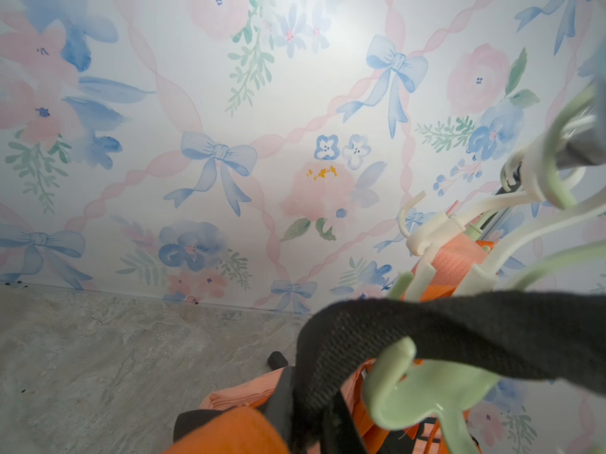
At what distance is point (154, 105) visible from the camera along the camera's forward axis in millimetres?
448

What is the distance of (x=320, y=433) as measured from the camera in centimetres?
7.2

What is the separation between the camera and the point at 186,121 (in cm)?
47.2

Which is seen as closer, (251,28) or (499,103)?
(251,28)

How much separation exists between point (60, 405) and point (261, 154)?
518mm

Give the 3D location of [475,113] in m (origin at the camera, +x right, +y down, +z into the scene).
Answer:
(0.418, -0.256, 0.609)

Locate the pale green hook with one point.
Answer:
(421,392)

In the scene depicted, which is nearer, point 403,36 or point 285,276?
point 403,36

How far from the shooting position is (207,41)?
0.422 meters

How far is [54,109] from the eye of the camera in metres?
0.415

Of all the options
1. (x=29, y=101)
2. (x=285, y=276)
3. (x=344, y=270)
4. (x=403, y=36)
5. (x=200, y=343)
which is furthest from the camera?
(x=344, y=270)

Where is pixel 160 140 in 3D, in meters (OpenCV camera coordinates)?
(-0.262, -0.148, 0.477)

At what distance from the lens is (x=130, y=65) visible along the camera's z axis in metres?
0.413

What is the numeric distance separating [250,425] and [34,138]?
23.17 inches

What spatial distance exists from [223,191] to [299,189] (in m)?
0.170

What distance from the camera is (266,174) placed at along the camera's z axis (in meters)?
0.563

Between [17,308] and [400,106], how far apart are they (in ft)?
2.787

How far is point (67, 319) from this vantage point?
502 mm
